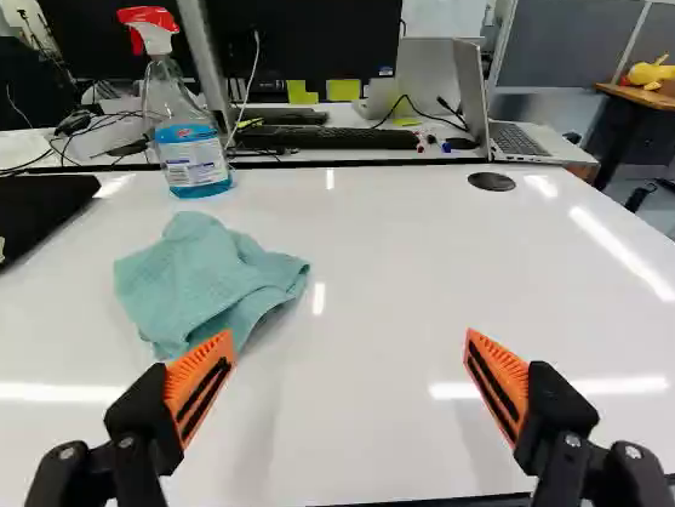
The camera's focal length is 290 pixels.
the surface at column 478, row 249 / the surface at column 262, row 181 distance (inches): 16.5
far object the surface at column 259, row 18 vs the surface at column 343, row 482: surface at column 259, row 18
estimated 3D distance, the surface at column 662, row 204 to the surface at column 644, row 47 (inches): 48.3
